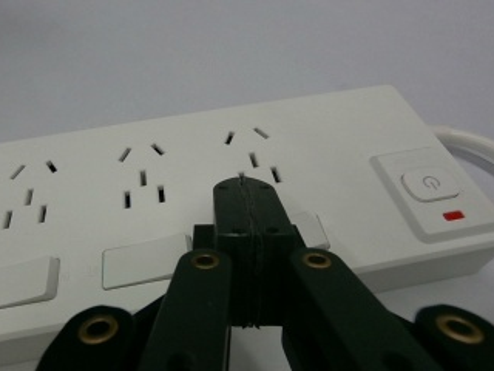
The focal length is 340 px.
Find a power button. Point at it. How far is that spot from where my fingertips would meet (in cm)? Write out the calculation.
Where the fingertips would meet: at (239, 204), depth: about 11.2 cm
Power button: at (429, 183), depth: about 11.8 cm
Forward = object depth - fingertip depth = 11.8 - 11.2 = 0.6 cm
Right of the fingertips: about 6.8 cm
Down from the fingertips: about -0.7 cm
Total distance = sqrt(forward^2 + right^2 + down^2) = sqrt(0.6^2 + 6.8^2 + (-0.7)^2) = 6.9 cm
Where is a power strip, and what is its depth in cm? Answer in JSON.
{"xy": [43, 231], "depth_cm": 11.7}
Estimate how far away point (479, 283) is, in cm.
12.2
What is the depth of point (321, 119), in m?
0.144
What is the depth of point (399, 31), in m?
0.230
